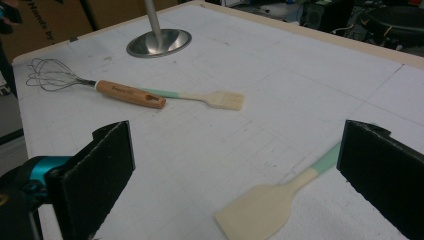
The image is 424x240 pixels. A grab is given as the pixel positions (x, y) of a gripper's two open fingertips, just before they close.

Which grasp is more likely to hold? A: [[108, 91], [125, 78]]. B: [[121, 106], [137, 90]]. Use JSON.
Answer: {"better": "B", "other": "finger_hits_object"}

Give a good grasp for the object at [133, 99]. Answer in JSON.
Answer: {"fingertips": [[115, 110], [142, 87]]}

